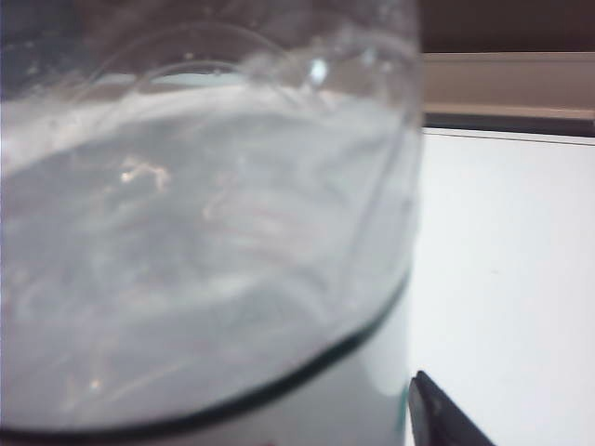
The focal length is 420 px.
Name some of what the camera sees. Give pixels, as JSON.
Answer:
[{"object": "water", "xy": [186, 260]}]

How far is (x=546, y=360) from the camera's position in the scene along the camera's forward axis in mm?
180

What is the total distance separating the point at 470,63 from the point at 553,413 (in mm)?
400

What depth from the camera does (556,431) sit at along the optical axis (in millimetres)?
153

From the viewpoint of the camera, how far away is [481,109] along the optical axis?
475 mm

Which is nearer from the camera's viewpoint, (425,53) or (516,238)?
(516,238)

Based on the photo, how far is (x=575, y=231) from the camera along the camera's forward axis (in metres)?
0.257

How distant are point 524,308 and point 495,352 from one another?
1.38 inches

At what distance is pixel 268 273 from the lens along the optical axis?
249 mm

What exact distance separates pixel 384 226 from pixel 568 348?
139mm

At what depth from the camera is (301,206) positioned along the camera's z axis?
12.07 inches

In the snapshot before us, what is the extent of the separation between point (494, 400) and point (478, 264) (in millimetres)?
90

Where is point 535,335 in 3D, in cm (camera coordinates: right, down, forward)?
(10.5, 5.2, 19.2)

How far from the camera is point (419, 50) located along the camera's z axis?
0.487 metres

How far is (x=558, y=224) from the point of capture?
0.266 metres

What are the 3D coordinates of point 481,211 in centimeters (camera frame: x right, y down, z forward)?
(12.1, -0.7, 28.8)

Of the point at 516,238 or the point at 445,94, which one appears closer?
the point at 516,238
